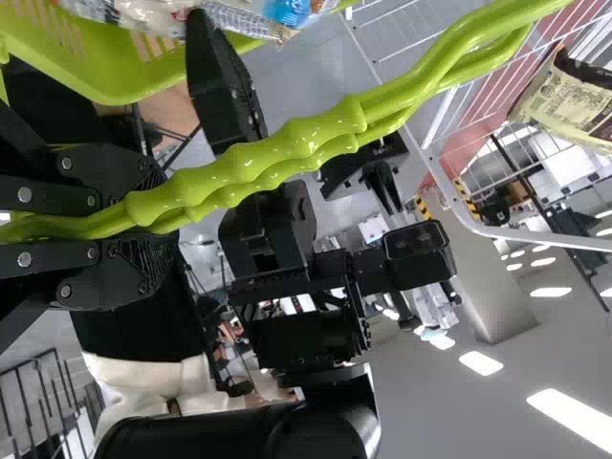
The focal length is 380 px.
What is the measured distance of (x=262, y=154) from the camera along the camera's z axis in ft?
0.478

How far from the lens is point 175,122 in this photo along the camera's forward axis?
5.048ft

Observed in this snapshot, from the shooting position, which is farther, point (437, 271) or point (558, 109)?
point (558, 109)

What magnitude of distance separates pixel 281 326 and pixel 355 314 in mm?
64

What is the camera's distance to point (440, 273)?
0.843 ft

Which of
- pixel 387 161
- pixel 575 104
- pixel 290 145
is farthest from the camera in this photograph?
pixel 387 161

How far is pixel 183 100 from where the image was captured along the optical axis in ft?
4.736

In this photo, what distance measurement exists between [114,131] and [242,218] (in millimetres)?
1243

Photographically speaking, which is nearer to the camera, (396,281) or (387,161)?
(396,281)

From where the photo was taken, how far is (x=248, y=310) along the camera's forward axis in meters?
0.306

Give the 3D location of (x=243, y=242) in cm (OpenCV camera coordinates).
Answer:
(-4.0, 1.1, 24.4)

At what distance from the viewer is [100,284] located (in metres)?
0.162

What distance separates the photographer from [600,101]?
1.484 ft

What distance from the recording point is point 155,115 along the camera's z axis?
1.441 m

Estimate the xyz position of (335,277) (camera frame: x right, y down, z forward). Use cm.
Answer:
(2.2, 3.9, 27.9)

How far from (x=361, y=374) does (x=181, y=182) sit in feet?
0.812

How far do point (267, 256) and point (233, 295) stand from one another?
0.054m

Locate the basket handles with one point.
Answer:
(278, 153)
